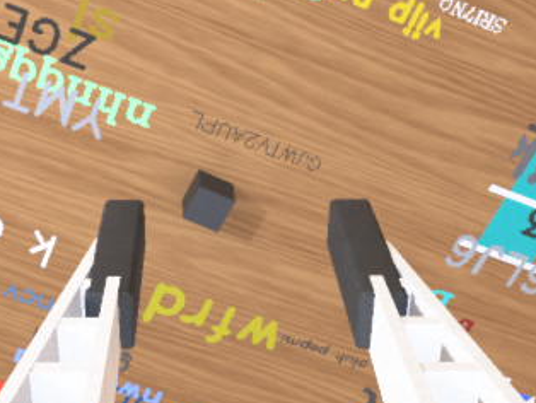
The Euclidean distance from the gripper fingertips to the cube @ (x=209, y=200) is 0.28 m.
